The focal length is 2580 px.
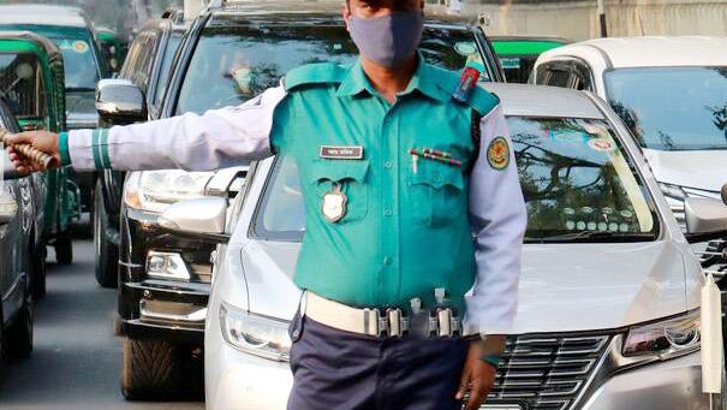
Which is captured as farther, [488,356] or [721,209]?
[721,209]

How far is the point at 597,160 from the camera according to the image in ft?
33.1

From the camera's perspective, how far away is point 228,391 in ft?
28.3

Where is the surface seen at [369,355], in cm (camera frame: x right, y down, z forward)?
(1, 34, 578)

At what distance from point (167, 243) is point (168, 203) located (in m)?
0.59

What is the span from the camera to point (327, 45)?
46.5ft

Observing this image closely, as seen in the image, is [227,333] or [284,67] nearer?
[227,333]

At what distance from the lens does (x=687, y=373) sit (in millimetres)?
8612

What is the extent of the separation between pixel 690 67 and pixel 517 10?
42708 mm

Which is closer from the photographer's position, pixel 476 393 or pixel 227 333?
pixel 476 393

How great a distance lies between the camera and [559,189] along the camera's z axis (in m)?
9.90

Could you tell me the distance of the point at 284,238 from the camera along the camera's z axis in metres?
9.40

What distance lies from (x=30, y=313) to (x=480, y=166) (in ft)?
30.7

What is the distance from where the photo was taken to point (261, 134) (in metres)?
5.89

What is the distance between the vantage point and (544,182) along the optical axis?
9972mm

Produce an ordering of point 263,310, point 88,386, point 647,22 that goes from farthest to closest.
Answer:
point 647,22, point 88,386, point 263,310

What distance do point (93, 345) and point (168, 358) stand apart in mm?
2764

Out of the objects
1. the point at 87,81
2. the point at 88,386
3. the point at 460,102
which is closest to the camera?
the point at 460,102

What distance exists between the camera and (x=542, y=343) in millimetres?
8519

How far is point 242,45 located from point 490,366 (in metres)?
8.37

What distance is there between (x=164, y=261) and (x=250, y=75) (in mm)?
2003

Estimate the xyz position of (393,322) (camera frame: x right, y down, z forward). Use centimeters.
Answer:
(7, 26, 576)

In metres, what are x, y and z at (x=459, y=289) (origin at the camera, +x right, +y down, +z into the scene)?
(0.22, 0.19, 5.85)
